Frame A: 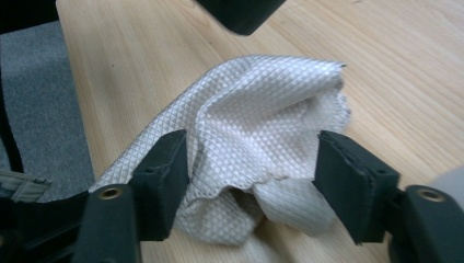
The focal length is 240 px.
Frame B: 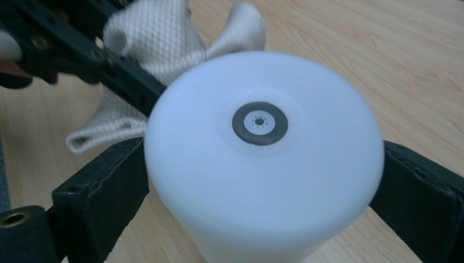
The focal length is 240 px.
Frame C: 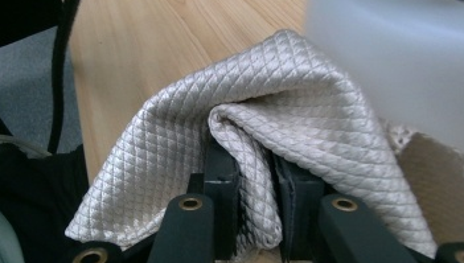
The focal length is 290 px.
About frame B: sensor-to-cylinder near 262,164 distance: 62 mm.
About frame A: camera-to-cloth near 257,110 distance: 105 mm.
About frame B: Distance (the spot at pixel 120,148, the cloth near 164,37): 70 mm.
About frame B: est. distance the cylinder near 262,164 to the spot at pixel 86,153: 217 mm.
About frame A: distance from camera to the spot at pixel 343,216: 79 mm.
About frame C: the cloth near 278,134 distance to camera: 82 mm.
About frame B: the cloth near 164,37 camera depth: 123 mm.
